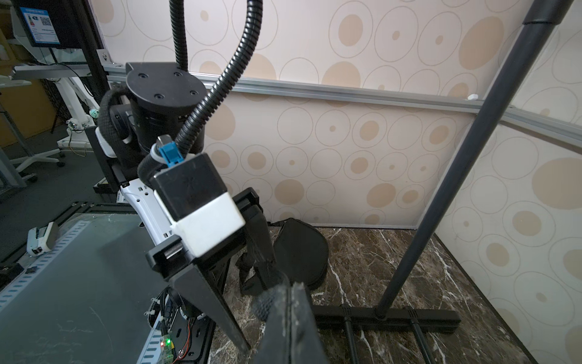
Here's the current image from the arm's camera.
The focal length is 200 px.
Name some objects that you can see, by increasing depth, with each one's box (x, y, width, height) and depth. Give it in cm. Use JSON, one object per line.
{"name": "black metal stand", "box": [376, 0, 197, 318], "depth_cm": 25.7}
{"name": "black metal stand", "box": [313, 305, 148, 29], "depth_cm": 47.3}
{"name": "black fabric bag", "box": [273, 218, 56, 72], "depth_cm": 60.5}

